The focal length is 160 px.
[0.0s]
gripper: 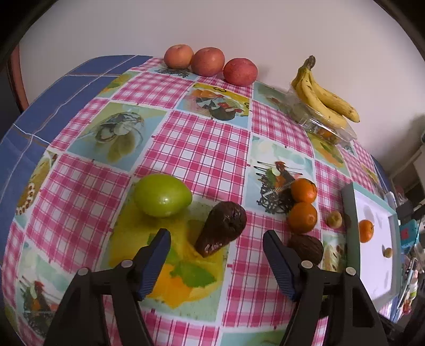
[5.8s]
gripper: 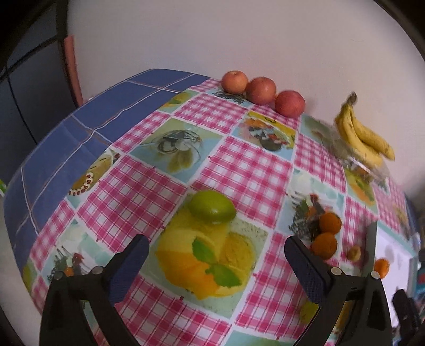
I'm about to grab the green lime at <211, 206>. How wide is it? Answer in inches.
approx. 1.9 inches
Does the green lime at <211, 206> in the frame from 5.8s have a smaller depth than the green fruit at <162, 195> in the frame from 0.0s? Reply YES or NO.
NO
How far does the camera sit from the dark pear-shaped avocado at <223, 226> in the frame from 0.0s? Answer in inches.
approx. 5.2 inches
